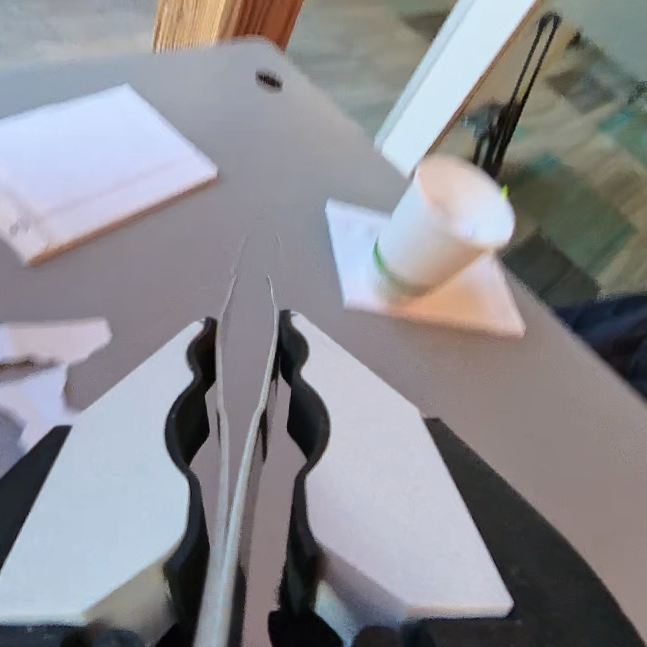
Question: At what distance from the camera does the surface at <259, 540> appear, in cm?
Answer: 30.5 centimetres

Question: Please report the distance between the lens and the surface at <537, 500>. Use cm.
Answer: 43.0 centimetres

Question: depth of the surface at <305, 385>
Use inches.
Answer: 4.1 inches

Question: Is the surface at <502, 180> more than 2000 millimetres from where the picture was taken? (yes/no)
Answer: Yes

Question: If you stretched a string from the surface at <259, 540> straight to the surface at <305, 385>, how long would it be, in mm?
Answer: 239 millimetres

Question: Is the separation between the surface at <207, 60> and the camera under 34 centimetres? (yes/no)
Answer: No

